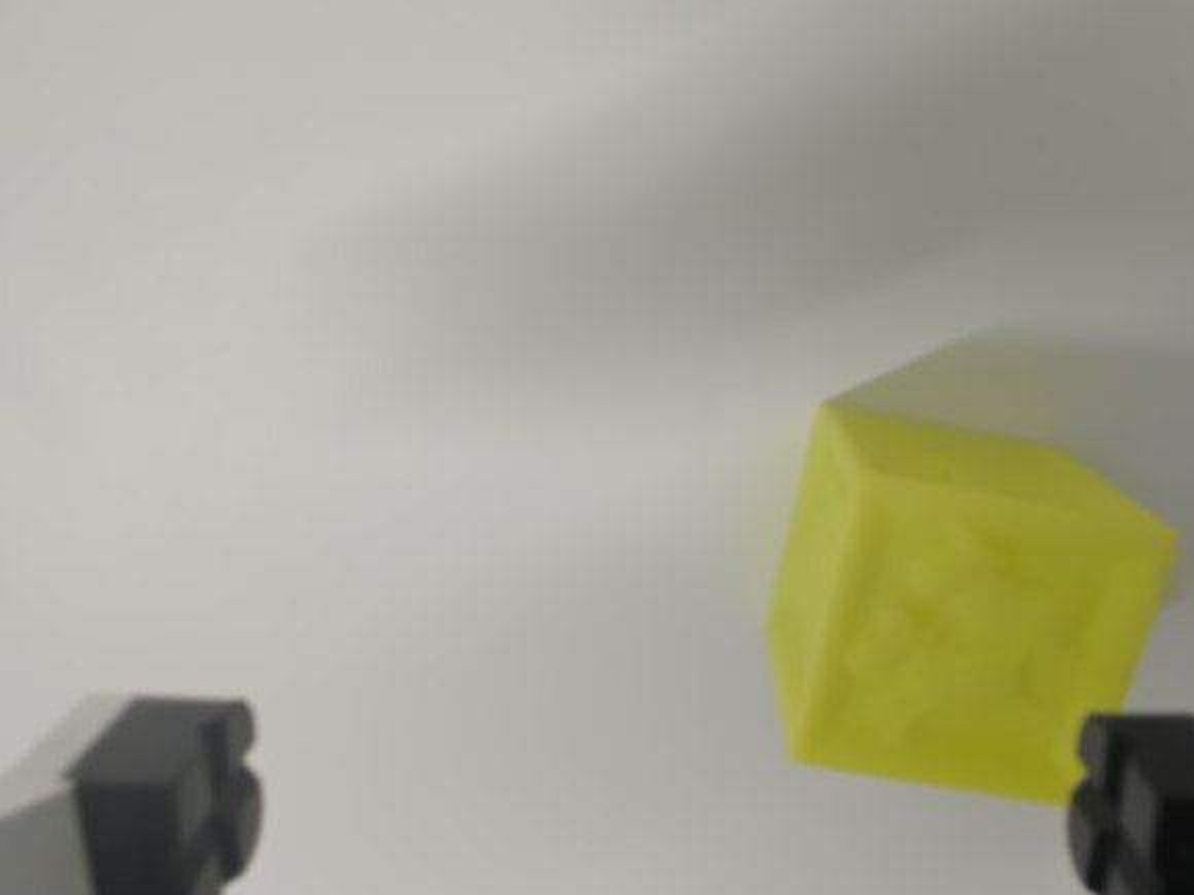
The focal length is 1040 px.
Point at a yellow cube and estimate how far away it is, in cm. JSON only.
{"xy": [972, 585], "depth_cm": 17.4}
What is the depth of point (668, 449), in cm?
22.1
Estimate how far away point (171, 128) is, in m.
0.201
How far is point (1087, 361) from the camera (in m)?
0.214
